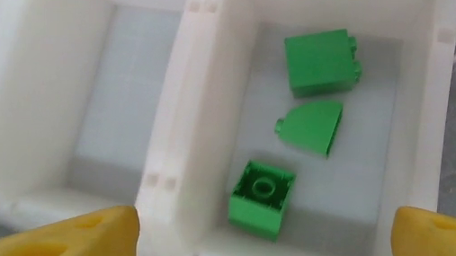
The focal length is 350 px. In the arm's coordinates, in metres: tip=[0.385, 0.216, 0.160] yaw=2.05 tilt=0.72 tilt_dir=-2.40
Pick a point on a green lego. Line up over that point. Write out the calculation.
Green lego: at (263, 192)
Going straight down, the gripper lands at: (313, 195)
Gap right in the picture ≈ -0.028 m
Gap up in the picture ≈ 0.003 m
Picture right, in the arm's axes = (cos(yaw), sin(yaw)) = (cos(2.05), sin(2.05)) = (-0.461, 0.887)
Picture up, in the arm's axes = (-sin(yaw), cos(yaw)) = (-0.887, -0.461)
Move = gap right * picture right + gap up * picture up = -0.028 * (-0.461, 0.887) + 0.003 * (-0.887, -0.461) = (0.010, -0.026) m
Goal = tip + move = (0.385, 0.216) + (0.010, -0.026) = (0.395, 0.190) m
Distance to move = sqrt(0.010^2 + (-0.026)^2) = 0.028 m
Lined up already (within 0.02 m)? 0.028 >= 0.02, so no
